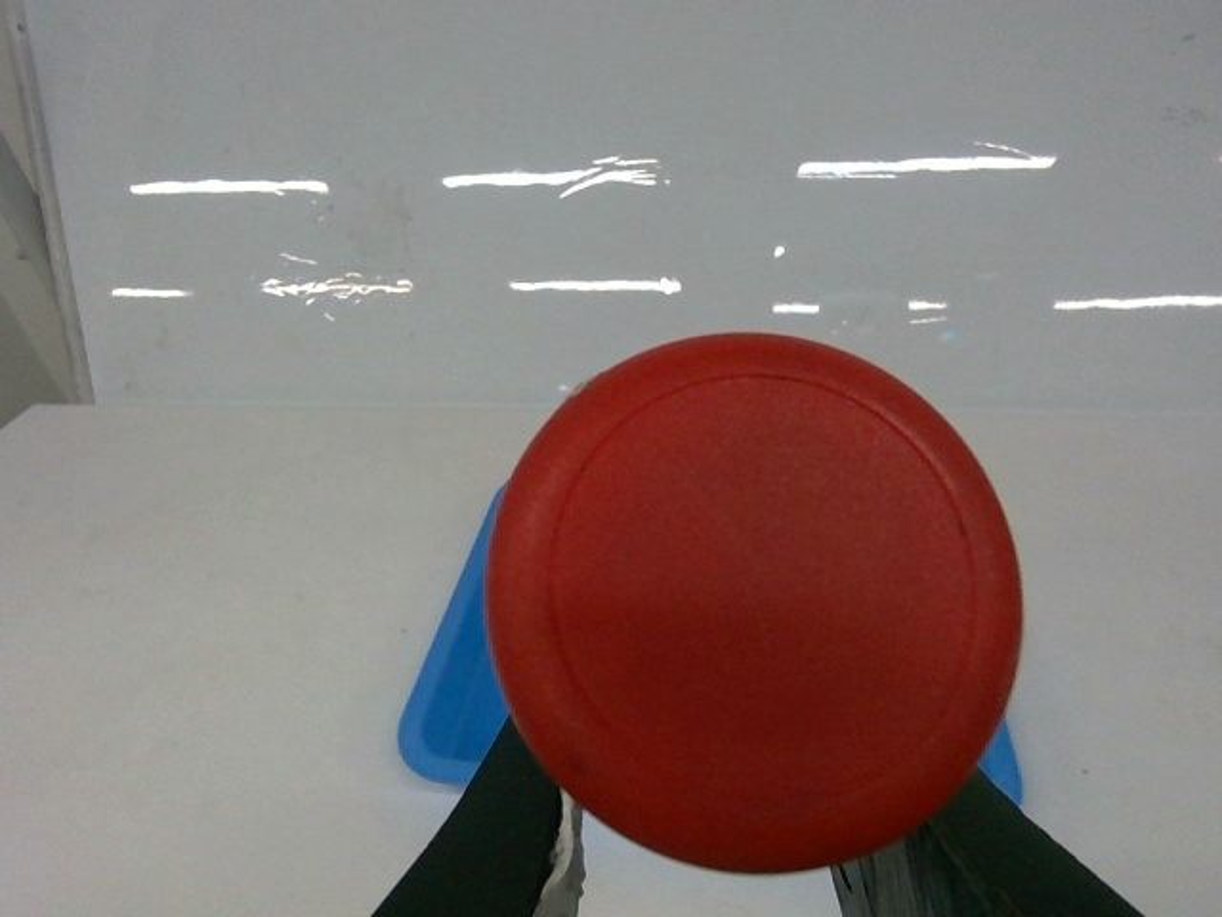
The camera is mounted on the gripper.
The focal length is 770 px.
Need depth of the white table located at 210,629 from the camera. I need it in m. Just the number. 0.537
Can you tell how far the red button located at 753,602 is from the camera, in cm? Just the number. 6.1
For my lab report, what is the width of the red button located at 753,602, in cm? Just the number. 4.5
